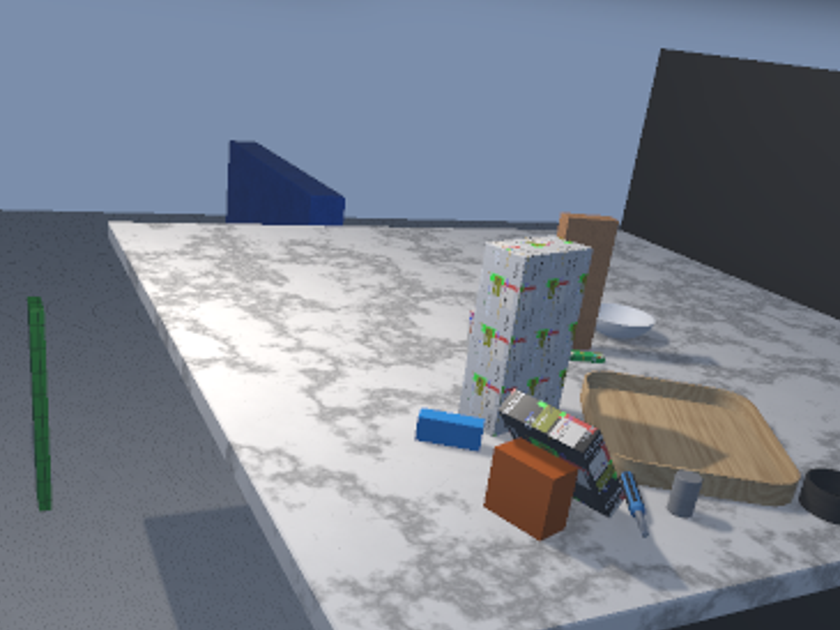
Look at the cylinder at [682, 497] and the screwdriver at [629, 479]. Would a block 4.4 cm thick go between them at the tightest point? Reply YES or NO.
NO
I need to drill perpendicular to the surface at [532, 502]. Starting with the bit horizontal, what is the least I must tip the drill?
About 0°
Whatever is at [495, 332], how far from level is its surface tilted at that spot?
About 90°
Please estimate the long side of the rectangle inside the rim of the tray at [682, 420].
About 23.5 cm
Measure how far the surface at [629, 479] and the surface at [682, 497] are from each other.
About 5.3 cm
